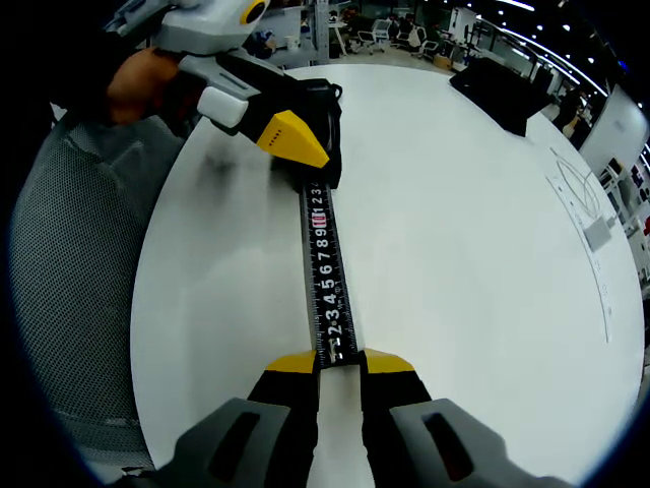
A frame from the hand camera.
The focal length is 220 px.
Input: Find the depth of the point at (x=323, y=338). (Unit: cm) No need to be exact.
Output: 12 centimetres
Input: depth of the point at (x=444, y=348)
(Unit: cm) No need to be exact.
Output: 12 centimetres
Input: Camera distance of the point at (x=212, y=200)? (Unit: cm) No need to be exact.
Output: 19 centimetres
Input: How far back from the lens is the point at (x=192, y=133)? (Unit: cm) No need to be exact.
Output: 27 centimetres
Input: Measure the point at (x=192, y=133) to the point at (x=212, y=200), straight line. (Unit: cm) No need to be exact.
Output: 20 centimetres
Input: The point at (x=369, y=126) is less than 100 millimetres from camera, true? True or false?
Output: False
